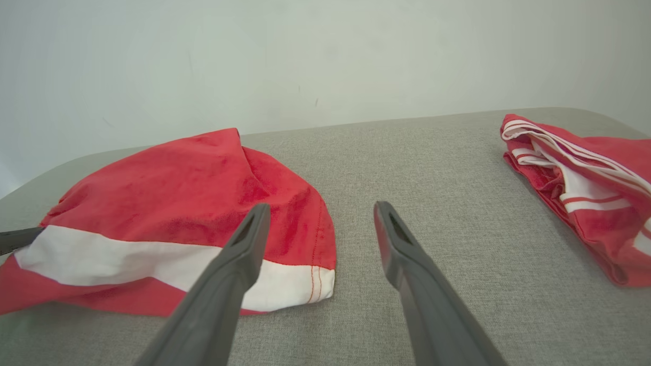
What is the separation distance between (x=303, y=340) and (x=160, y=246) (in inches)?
4.83

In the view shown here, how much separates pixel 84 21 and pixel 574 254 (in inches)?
35.92

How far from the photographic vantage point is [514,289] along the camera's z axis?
0.525 feet

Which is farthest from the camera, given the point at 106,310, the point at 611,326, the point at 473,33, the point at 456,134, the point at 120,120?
the point at 120,120

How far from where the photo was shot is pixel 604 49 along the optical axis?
47.7 centimetres

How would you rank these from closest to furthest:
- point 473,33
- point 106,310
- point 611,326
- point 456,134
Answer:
point 611,326, point 106,310, point 456,134, point 473,33

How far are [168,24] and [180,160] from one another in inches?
19.97

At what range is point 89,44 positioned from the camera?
0.608 meters

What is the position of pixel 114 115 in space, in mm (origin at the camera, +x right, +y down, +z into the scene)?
(-546, -175, 692)

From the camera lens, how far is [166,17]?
1.843 ft

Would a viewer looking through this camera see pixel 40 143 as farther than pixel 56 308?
Yes

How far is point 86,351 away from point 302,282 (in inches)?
6.49

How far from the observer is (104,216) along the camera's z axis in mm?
193

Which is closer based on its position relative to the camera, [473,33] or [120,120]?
[473,33]

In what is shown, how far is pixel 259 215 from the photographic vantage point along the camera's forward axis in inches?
3.98

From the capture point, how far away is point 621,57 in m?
0.477

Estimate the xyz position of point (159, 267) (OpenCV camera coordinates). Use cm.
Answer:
(-12.6, 6.4, 19.5)

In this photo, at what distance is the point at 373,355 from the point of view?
14.4 cm

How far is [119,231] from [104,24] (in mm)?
639

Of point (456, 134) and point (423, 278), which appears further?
point (456, 134)

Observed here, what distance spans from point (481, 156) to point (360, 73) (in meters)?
0.358

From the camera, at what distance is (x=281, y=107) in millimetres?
627

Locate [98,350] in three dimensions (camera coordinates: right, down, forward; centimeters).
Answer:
(-16.0, 11.8, 17.2)
